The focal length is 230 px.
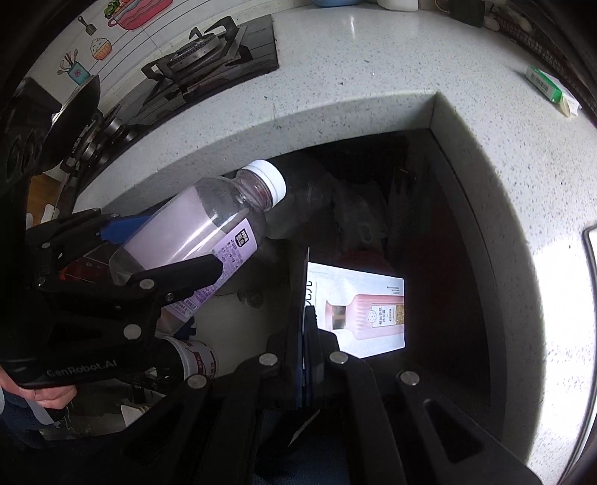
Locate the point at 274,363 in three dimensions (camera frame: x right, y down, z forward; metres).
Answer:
(-0.010, 0.040, 0.077)

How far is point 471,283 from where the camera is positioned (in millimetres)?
188

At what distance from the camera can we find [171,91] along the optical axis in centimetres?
25.9

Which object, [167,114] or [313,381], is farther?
[167,114]

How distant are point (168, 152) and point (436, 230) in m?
0.353

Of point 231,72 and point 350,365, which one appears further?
point 231,72

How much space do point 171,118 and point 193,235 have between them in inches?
9.53

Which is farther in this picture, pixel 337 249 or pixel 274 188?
pixel 337 249

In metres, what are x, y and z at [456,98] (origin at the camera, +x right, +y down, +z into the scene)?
(0.142, -0.141, 0.133)

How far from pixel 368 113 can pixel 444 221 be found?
0.511ft

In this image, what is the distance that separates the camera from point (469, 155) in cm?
13.3

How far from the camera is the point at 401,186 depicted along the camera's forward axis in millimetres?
366

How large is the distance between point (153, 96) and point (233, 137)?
0.972ft

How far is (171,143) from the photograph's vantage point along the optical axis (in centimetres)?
21.4

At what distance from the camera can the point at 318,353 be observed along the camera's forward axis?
0.086 metres

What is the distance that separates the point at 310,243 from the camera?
2.540 ft

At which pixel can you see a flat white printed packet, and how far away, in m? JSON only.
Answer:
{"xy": [367, 309], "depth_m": 0.146}

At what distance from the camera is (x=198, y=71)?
25.4 centimetres
